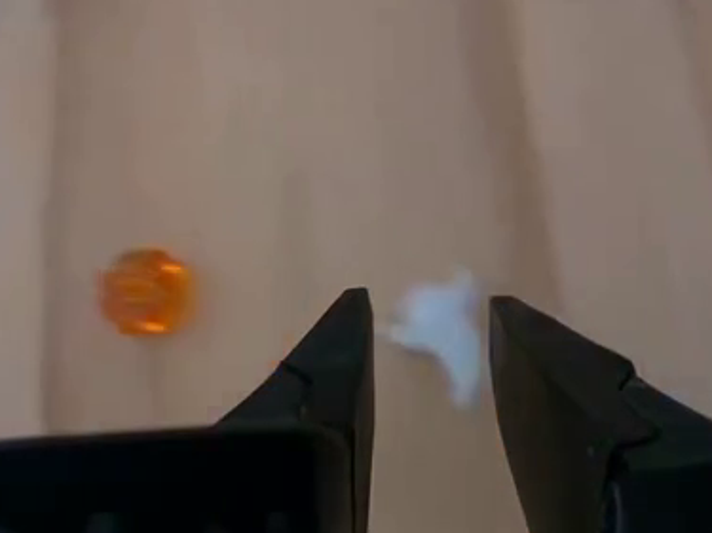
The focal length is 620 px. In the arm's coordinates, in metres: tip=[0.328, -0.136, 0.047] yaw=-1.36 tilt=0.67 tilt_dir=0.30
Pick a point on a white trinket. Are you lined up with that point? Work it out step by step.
White trinket: at (435, 330)
Spot straight below the gripper: (463, 357)
Offset right in the image ≈ -0.007 m
Offset up in the image ≈ 0.007 m
Image right, in the arm's axes = (cos(yaw), sin(yaw)) = (cos(-1.36), sin(-1.36)) = (0.209, -0.978)
Image up, in the arm's axes = (-sin(yaw), cos(yaw)) = (0.978, 0.209)
Move = offset right * image right + offset up * image up = -0.007 * (0.209, -0.978) + 0.007 * (0.978, 0.209) = (0.005, 0.008) m
Goal = tip + move = (0.328, -0.136) + (0.005, 0.008) = (0.333, -0.128) m
Length of the move = sqrt(0.005^2 + 0.008^2) = 0.009 m
Lined up (within 0.02 m)? 0.009 < 0.02, so yes
